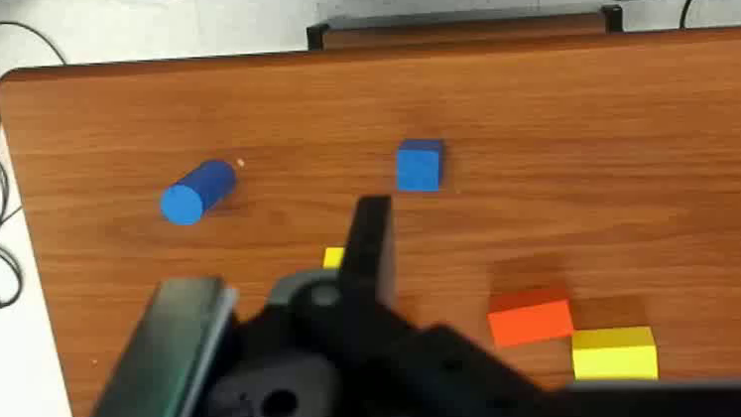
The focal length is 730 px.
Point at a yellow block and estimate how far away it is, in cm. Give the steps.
Location: (613, 352)
Opposite edges: (572, 353), (656, 353)
Span in the image = 656 - 572 = 84 px
Physical span ~ 6.1 cm
Distance = focal length * physical span / span in the image = 730 * 6.1 / 84 = 53.0 cm
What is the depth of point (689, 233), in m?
0.54
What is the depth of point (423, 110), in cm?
53.6
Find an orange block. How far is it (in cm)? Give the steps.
Location: (530, 315)
Opposite edges: (489, 323), (570, 310)
Span in the image = sqrt((570 - 489)**2 + (323 - 310)**2) = 82 px
Physical span ~ 6.1 cm
Distance = focal length * physical span / span in the image = 730 * 6.1 / 82 = 54.3 cm
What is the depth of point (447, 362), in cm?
9.3
